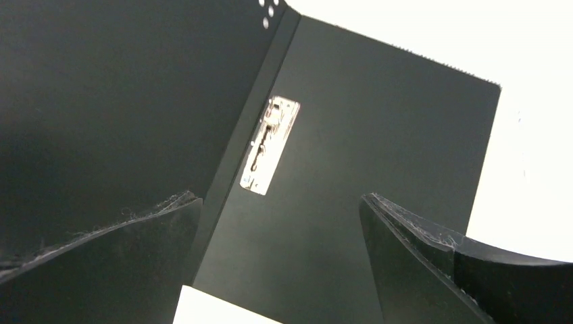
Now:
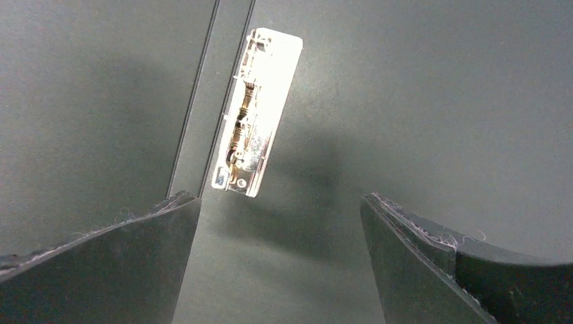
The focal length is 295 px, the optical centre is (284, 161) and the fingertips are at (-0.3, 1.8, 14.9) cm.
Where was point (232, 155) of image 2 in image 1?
[254, 166]
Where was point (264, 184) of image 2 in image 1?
[272, 188]
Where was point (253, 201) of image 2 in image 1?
[263, 201]
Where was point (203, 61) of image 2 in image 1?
[242, 110]
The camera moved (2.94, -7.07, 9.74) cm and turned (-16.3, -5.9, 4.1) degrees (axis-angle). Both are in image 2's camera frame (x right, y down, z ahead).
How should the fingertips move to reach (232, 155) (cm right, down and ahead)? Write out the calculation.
Match in image 1: (254, 166)
Lens distortion: small
Corrected for the turn = (254, 166) rotated by (16.3, 5.9, -4.1) degrees = (281, 81)
Parallax in y = 81 - 155 = -74 px
Pixels from centre = 81 - 161 = -80 px
Depth = (focal length · move down - pixels from centre · move ahead) / parallax = (295 · (-7.07) - (-80) · 9.74) / (-74) = (-2085.65 - (-779.2)) / (-74) = -1306.45 / (-74) = 17.7 cm
Right of the camera = (x - centre x) · depth / focal length = (232 - 284) · 17.7 / 295 = -3.1 cm
Down from the camera = (y - centre y) · depth / focal length = (155 - 161) · 17.7 / 295 = -0.4 cm
From the fingertips = (right, down, depth) - fingertips = (-3.1, -0.4, 17.7) - (-0.3, 1.8, 14.9) = (-2.8, -2.2, 2.8) cm
Is that point where the fingertips would close? no
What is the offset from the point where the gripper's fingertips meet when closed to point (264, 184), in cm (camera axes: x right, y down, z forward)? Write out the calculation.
Match in image 1: (272, 188)
Lens distortion: small
Corrected for the turn = (272, 188) rotated by (16.3, 5.9, -4.1) degrees = (302, 103)
Parallax in y = 103 - 184 = -81 px
Pixels from centre = 103 - 161 = -58 px
Depth = (focal length · move down - pixels from centre · move ahead) / parallax = (295 · (-7.07) - (-58) · 9.74) / (-81) = (-2085.65 - (-564.92)) / (-81) = -1520.73 / (-81) = 18.8 cm
Right of the camera = (x - centre x) · depth / focal length = (264 - 284) · 18.8 / 295 = -1.3 cm
Down from the camera = (y - centre y) · depth / focal length = (184 - 161) · 18.8 / 295 = 1.5 cm
From the fingertips = (right, down, depth) - fingertips = (-1.3, 1.5, 18.8) - (-0.3, 1.8, 14.9) = (-1.0, -0.3, 3.9) cm
Is that point where the fingertips would close? no
